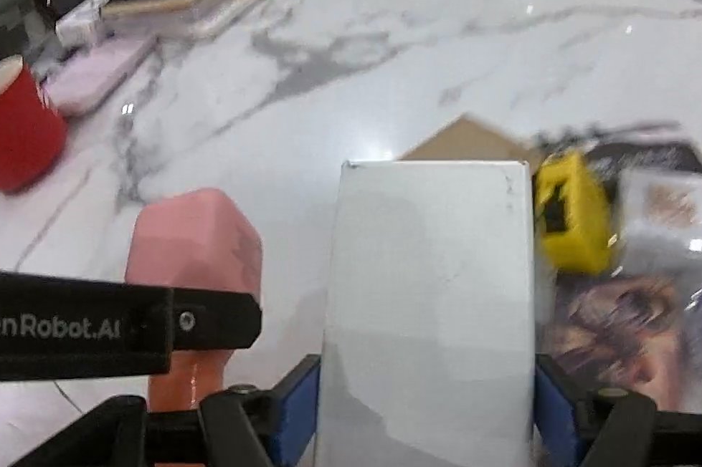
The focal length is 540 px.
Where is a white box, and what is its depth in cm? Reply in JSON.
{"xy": [434, 301], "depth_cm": 13.0}
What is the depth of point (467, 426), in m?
0.120
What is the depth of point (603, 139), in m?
0.294
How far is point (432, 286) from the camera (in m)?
0.131
